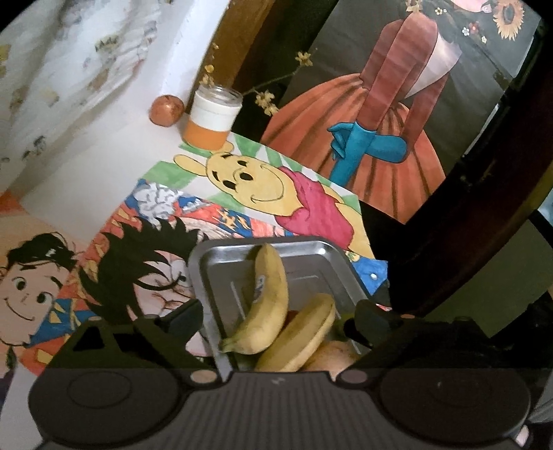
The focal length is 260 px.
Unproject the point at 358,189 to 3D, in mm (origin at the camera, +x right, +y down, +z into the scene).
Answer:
(260, -166, 800)

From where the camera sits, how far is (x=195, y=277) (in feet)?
0.756

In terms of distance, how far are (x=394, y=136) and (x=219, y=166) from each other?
21.74 inches

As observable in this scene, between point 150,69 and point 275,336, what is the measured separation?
1.544 feet

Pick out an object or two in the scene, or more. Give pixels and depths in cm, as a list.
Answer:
- stickered banana (264,305): 21.0 cm
- metal tray (311,248): 33.2 cm
- counter (86,166): 26.0 cm

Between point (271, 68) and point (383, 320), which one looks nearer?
point (383, 320)

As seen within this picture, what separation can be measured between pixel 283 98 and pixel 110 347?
71.5 cm

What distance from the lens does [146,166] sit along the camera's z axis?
0.320 metres

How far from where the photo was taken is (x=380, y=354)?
0.226ft

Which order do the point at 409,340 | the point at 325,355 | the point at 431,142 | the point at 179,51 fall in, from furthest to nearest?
the point at 431,142, the point at 179,51, the point at 325,355, the point at 409,340

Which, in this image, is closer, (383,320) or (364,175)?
(383,320)

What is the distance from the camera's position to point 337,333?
0.846 feet

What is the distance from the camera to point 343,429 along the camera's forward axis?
0.133 feet

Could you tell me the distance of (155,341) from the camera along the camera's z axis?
74 millimetres

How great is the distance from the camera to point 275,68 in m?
0.578

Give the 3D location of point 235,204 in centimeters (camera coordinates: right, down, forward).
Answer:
(-6.1, -5.0, 35.2)

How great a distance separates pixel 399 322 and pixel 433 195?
869mm

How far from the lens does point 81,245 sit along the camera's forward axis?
0.194m
